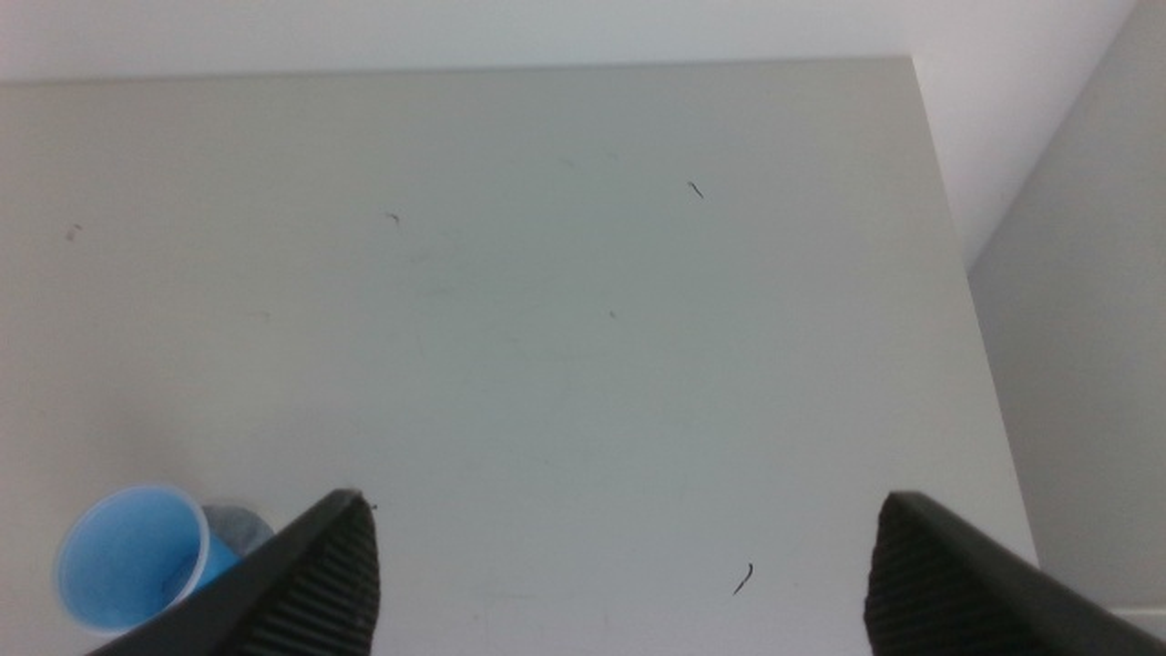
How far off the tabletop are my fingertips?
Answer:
I'd estimate 34.4 centimetres.
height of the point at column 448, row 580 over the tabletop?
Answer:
Its height is 0.0 centimetres.
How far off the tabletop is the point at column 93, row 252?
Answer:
Its height is 2.9 centimetres.
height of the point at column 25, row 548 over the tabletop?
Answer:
It's 1.9 centimetres up.
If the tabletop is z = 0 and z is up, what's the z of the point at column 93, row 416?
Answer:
Its height is 2.3 centimetres.
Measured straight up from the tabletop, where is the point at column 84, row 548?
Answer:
It's 8.3 centimetres up.
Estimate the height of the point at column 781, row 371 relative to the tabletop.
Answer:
It's 0.0 centimetres up.
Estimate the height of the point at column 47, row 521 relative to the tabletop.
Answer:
It's 1.9 centimetres up.
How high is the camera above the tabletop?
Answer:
It's 46.2 centimetres up.
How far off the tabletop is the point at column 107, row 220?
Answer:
Its height is 3.1 centimetres.
